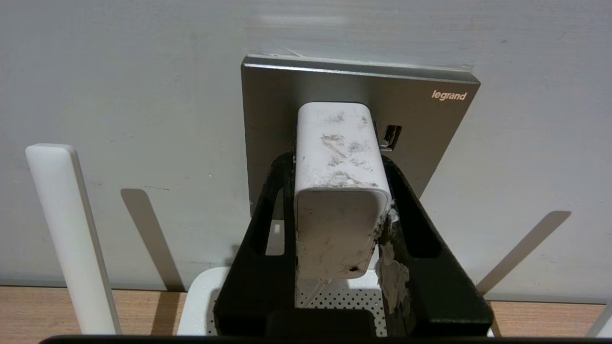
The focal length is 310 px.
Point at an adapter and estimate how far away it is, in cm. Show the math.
Pixel: (341, 191)
Edges: (294, 195), (389, 190)
Size in the image = sqrt((389 - 294)**2 + (195 - 190)**2) = 95 px
Real size ~ 2.8 cm
Depth = focal length * real size / size in the image = 310 * 2.8 / 95 = 9.1 cm
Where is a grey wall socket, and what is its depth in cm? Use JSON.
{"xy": [420, 120], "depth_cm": 12.5}
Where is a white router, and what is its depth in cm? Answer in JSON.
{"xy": [201, 306], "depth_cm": 20.4}
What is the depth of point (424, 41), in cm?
11.2
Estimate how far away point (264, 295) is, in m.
0.07
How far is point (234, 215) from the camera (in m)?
0.18
